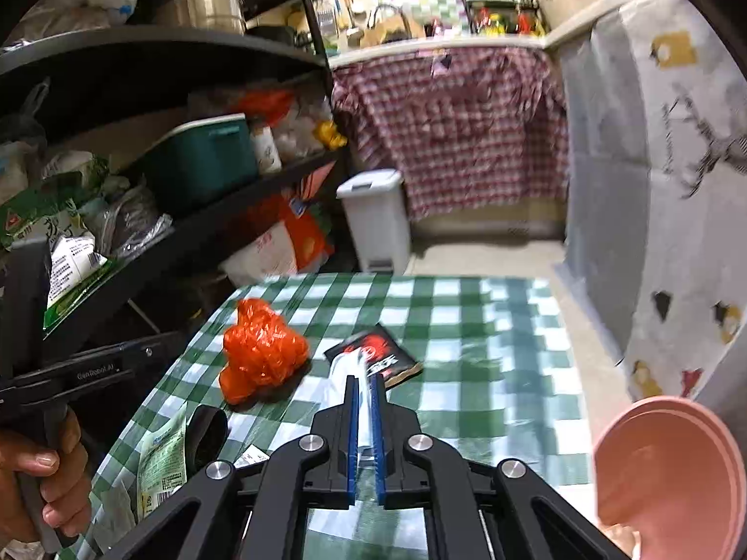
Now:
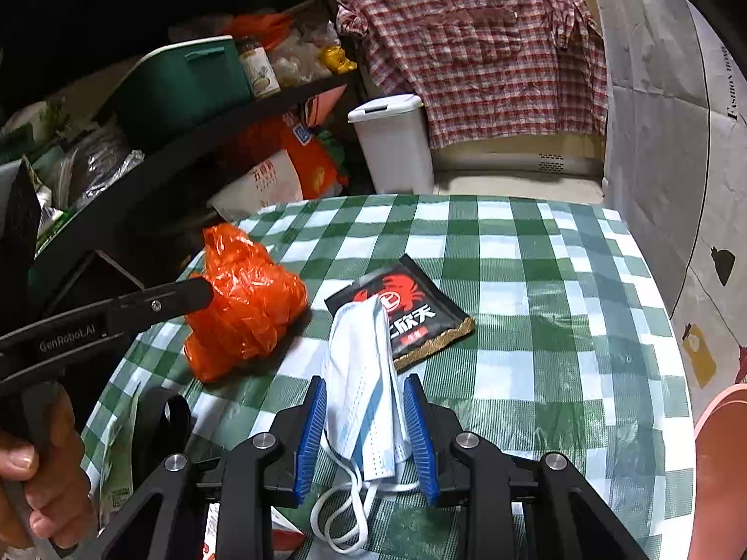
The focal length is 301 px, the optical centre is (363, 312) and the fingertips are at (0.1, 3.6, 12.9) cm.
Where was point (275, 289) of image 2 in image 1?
[287, 340]
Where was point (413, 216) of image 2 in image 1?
[386, 292]
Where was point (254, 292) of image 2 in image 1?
[273, 341]
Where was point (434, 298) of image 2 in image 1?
[397, 350]
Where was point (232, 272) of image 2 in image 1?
[260, 327]
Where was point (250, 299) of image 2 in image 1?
[271, 344]
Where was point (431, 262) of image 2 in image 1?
[397, 326]
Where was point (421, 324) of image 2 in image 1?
[388, 367]
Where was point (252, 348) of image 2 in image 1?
[268, 378]
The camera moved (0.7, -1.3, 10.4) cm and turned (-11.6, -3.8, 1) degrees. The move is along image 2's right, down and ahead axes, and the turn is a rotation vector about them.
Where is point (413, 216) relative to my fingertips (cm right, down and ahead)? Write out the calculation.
Same point in image 1: (386, 292)
Lens distortion: too large to triangulate
Estimated depth ≈ 27.4 cm
Right of the camera ≈ 4.8 cm
Down from the camera ≈ -9.2 cm
From the fingertips = (right, down, depth) − fingertips = (4.8, -9.2, 27.4) − (0.1, 3.6, 12.9) = (4.7, -12.8, 14.5) cm
If I closed now, would that point be between the fingertips? no
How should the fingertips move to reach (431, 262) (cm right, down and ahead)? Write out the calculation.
Same point in image 1: (397, 326)
Lens distortion: too large to triangulate
Estimated depth ≈ 22.3 cm
Right of the camera ≈ 5.2 cm
Down from the camera ≈ -3.8 cm
From the fingertips = (right, down, depth) − fingertips = (5.2, -3.8, 22.3) − (0.1, 3.6, 12.9) = (5.1, -7.4, 9.4) cm
If I closed now, would that point be between the fingertips? no
